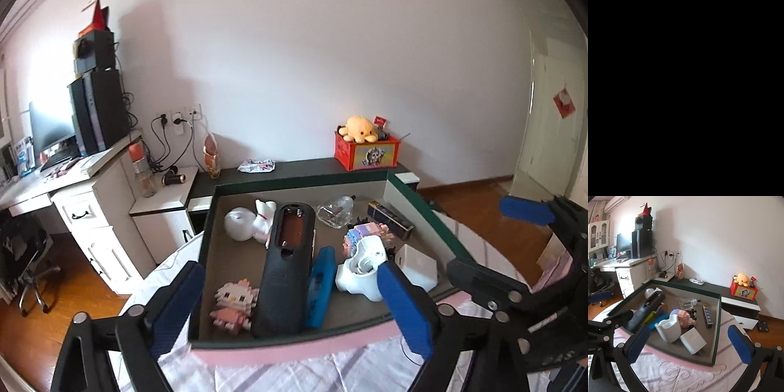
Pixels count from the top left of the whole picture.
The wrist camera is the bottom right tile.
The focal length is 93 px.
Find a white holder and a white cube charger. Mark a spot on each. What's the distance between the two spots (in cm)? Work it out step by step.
White holder: at (668, 330), depth: about 18.3 cm
White cube charger: at (693, 339), depth: about 18.6 cm
Offset in the image plane: about 5.5 cm
Depth offset = 18.6 - 18.3 = 0.3 cm
Distance = sqrt(offset in the image plane^2 + depth offset^2) = sqrt(5.5^2 + 0.3^2) = 5.5 cm
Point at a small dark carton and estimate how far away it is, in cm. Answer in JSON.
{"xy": [707, 316], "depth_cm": 25.9}
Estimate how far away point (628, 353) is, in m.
0.058
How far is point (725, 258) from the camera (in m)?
1.011
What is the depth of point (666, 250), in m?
1.136
